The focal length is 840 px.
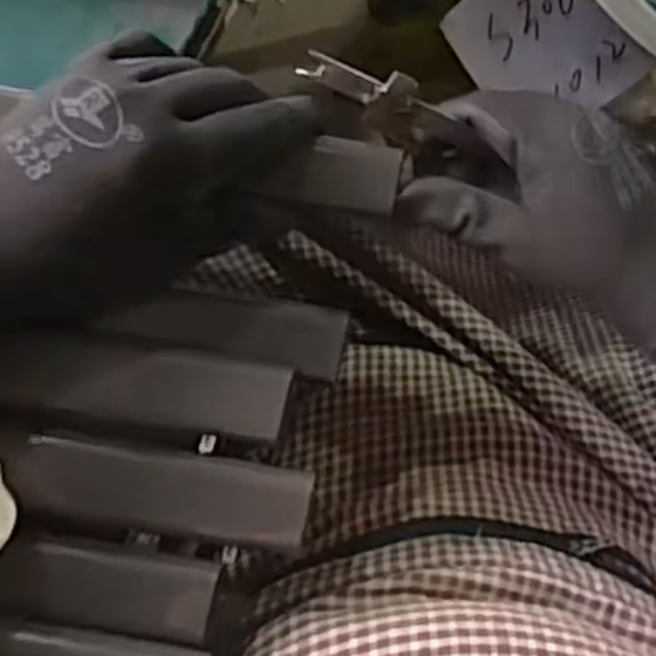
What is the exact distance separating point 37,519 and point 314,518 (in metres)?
0.129

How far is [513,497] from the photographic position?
420mm

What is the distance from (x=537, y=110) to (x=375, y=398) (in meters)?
0.201

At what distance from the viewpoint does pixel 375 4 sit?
1.657 feet

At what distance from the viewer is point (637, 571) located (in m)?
0.402

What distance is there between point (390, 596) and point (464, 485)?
8.0cm

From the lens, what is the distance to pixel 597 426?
0.453 m

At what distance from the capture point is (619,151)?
318 millimetres

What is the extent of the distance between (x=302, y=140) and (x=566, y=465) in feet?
0.737

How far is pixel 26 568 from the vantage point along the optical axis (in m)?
0.349

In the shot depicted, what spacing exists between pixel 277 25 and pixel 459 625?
91.5 centimetres

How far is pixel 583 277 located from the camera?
0.327 meters

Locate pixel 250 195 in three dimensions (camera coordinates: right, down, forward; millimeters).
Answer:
(-29, -53, 339)

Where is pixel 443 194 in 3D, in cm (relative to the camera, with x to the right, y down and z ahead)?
(4.6, -5.3, 33.2)

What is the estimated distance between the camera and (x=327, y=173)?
0.339m

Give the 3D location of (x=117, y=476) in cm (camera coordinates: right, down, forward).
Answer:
(-7.3, 5.1, 34.5)

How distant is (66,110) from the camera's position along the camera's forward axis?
0.302 m

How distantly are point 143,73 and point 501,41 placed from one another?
23.6 cm
